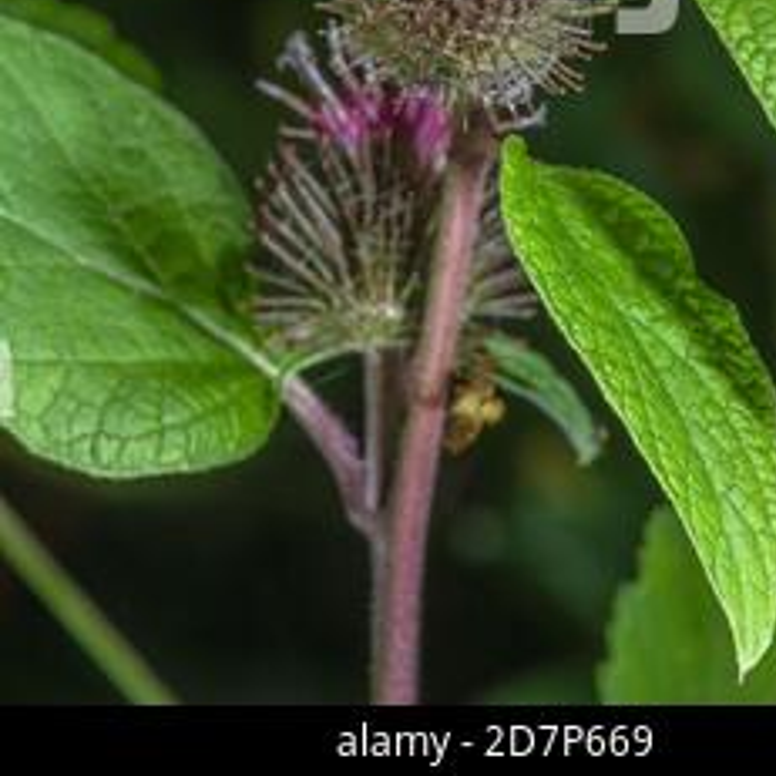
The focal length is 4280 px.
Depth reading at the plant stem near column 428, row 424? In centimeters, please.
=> 32.7
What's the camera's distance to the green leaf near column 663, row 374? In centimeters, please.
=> 30.3
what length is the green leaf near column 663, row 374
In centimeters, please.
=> 4.0
